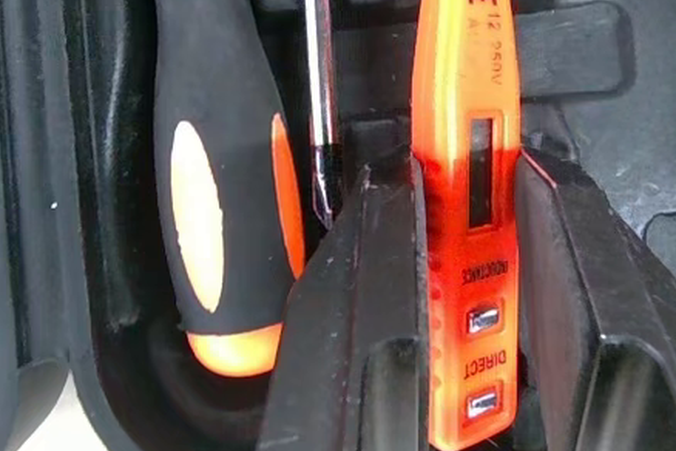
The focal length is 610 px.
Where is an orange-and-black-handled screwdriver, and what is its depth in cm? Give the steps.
Location: (216, 213)
Endpoints: (156, 76), (267, 61)
Span in the image = √((267 - 156)² + (76 - 61)²) = 112 px
Physical span ≈ 1.9 cm
Distance from the camera = focal length × physical span / span in the image = 610 × 1.9 / 112 = 10.3 cm
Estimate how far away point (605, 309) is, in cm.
6.3
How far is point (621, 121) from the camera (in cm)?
12.5
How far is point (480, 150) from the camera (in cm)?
9.4
